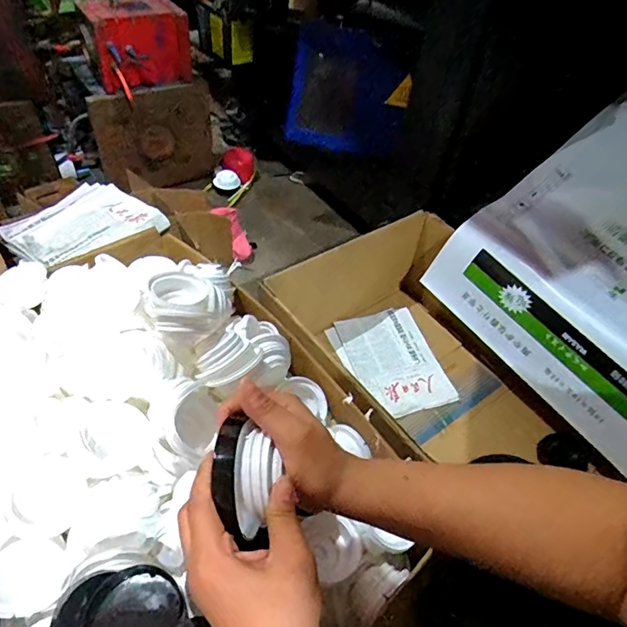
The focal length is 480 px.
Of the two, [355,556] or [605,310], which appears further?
[605,310]

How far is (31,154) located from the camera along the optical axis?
1.29 metres

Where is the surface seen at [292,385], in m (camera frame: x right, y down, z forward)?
(-0.030, 0.102, 0.670)

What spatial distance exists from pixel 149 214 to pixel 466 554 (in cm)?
94.9

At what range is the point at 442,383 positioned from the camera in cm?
107.0

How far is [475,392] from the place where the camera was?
3.509ft

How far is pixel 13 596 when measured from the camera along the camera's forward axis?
46.8 centimetres

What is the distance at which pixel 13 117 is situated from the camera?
1232mm

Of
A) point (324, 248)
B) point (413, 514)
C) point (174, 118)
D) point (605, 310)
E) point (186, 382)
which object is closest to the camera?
point (413, 514)

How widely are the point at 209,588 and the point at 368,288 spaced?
1.01 meters

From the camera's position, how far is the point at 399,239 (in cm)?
117.2

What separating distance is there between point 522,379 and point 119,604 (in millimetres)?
868

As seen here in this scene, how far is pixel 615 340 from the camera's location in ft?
2.95

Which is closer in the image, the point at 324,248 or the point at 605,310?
the point at 605,310

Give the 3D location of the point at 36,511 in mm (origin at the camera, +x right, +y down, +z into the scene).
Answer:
(-300, 214, 504)

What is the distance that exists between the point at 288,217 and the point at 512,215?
0.68 metres

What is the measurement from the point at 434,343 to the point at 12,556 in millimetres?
923

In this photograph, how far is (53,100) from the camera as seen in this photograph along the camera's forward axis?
1355 mm

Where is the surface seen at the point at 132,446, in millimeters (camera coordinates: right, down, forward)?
(-207, 152, 538)

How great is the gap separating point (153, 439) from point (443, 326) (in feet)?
2.78

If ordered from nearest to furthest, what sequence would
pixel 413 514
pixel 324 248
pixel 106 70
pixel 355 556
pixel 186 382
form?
pixel 413 514 < pixel 355 556 < pixel 186 382 < pixel 106 70 < pixel 324 248

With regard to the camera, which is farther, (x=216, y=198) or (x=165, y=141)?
(x=216, y=198)

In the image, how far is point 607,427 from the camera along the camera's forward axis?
92.1 centimetres
